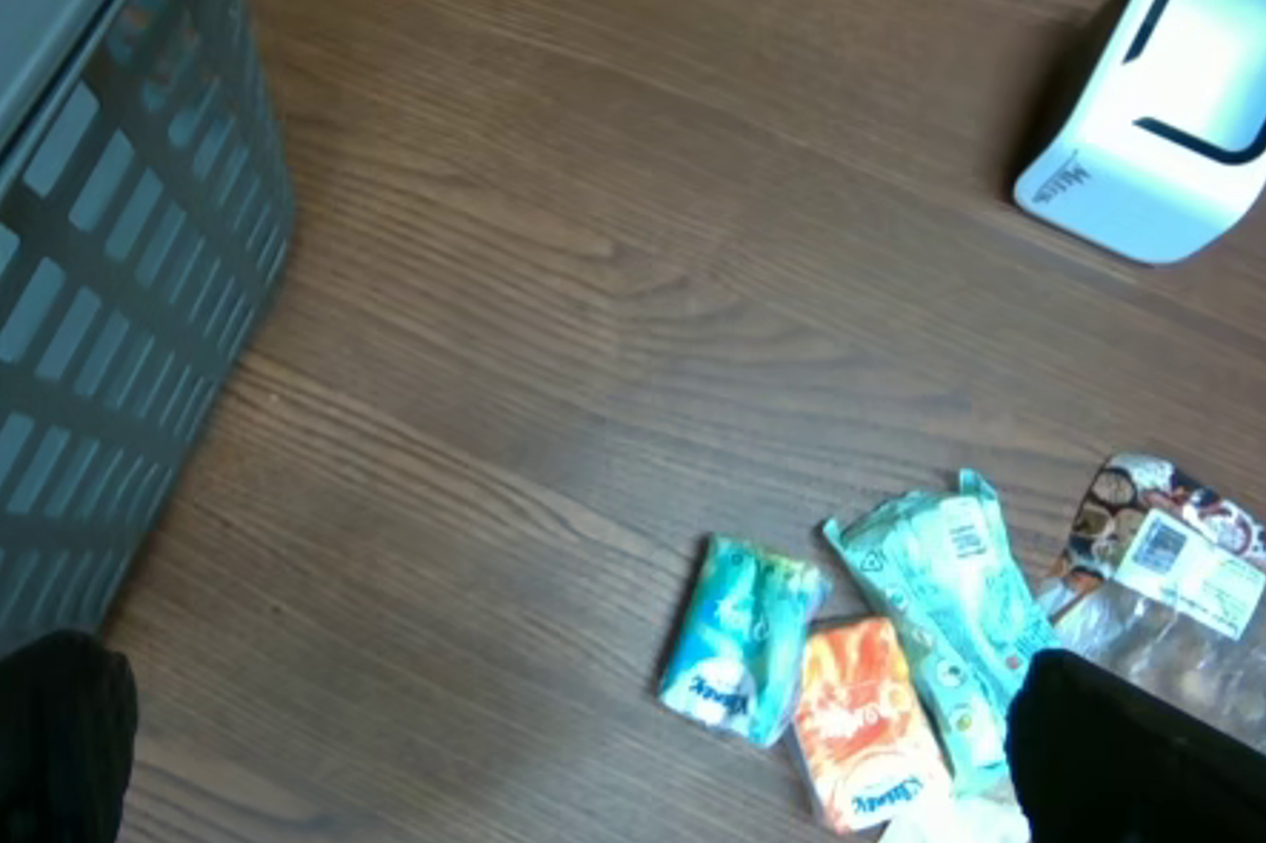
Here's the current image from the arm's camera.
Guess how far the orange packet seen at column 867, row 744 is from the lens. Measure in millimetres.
about 376 mm
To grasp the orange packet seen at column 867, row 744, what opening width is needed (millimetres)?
about 52 mm
